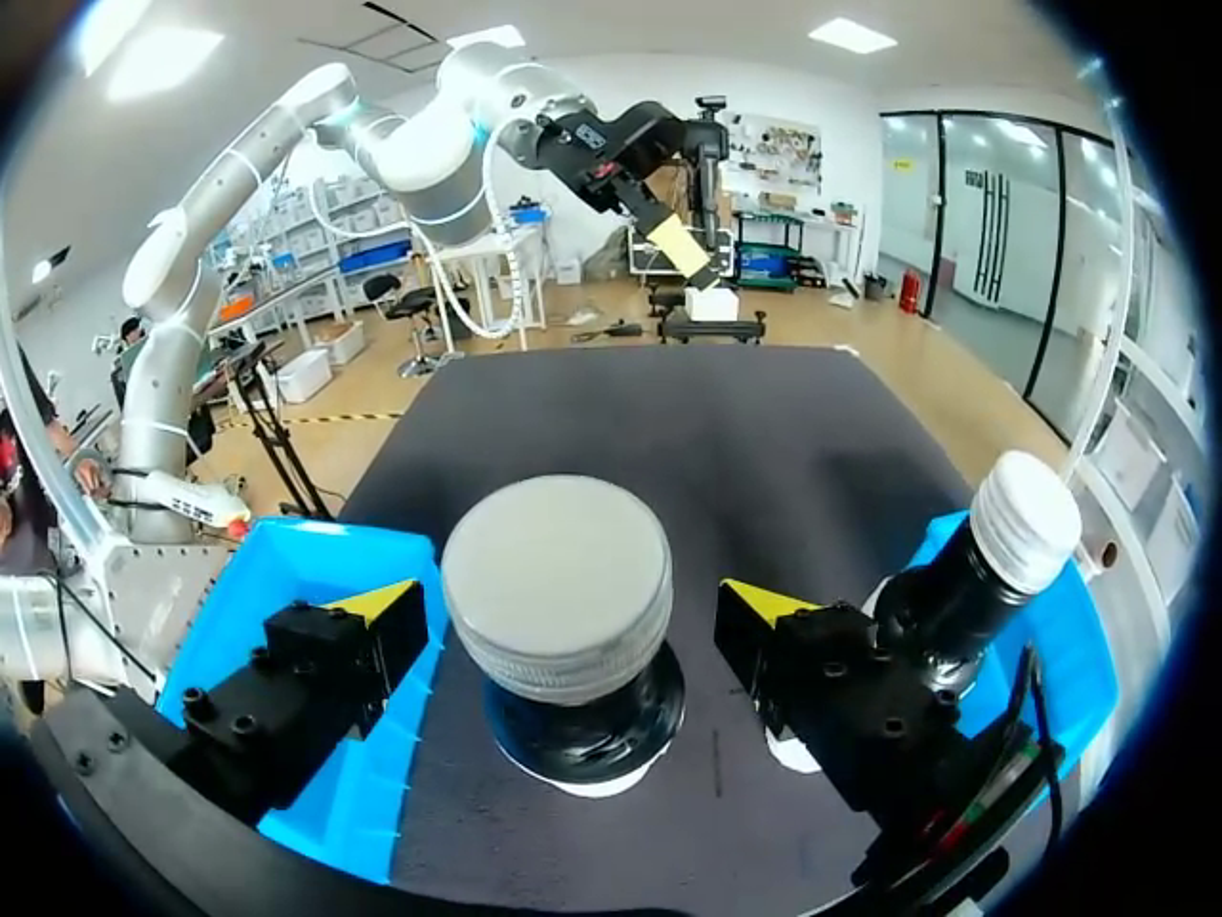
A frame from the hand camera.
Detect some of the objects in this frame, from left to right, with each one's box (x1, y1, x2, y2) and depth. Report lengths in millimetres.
1. white storage box: [277, 348, 332, 403]; 2154 mm
2. white storage box: [321, 321, 365, 365]; 2644 mm
3. black office chair: [363, 275, 453, 378]; 2190 mm
4. white storage box: [374, 197, 403, 225]; 3195 mm
5. black bottle white cap: [441, 476, 672, 707]; 73 mm
6. blue plastic bin: [510, 206, 548, 225]; 2701 mm
7. white storage box: [556, 260, 582, 285]; 3695 mm
8. white storage box: [684, 287, 739, 323]; 2257 mm
9. red fire extinguisher: [899, 269, 920, 315]; 2774 mm

